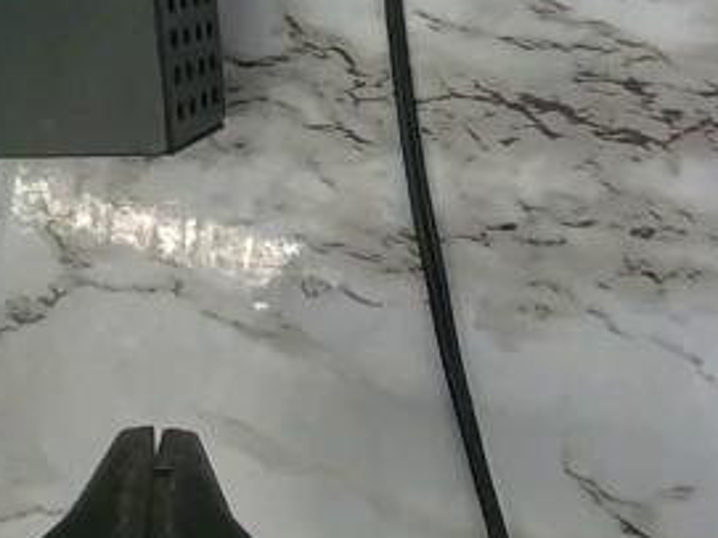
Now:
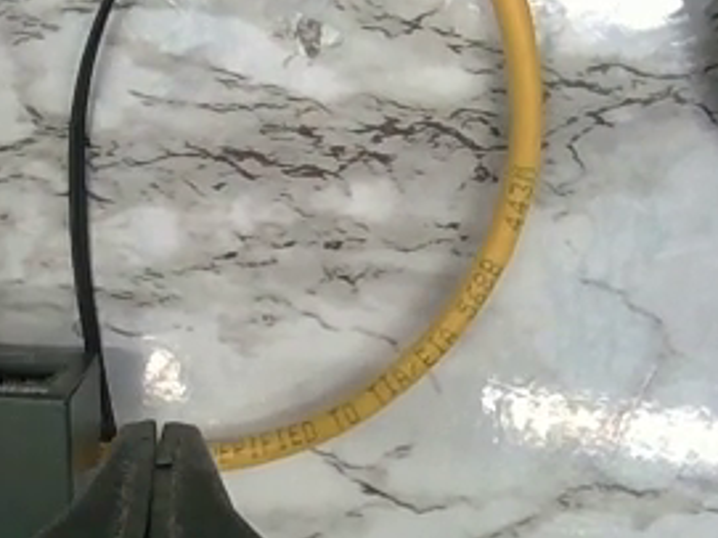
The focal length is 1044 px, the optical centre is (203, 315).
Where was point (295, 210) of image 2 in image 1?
[601, 183]
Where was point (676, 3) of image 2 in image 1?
out of view
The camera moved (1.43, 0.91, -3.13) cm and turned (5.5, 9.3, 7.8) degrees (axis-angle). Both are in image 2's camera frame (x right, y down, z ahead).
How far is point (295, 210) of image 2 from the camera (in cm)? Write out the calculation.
Same point in image 1: (601, 183)
Lens distortion: small
Without the rotation = (601, 183) rotated by (-5.5, -9.3, -7.8) degrees = (401, 249)
Shift in x = 401 - 295 = 106 px
Pixels from centre = 401 - 203 = 198 px
Depth = (focal length · move right - pixels from centre · move ahead) / shift = (1044 · 1.43 - 198 · (-3.13)) / 106 = (1492.92 - (-619.74)) / 106 = 2112.66 / 106 = 19.9 cm
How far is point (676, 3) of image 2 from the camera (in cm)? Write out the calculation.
Same point in image 1: out of view, so can't triangulate
Estimated depth ≈ 17.7 cm
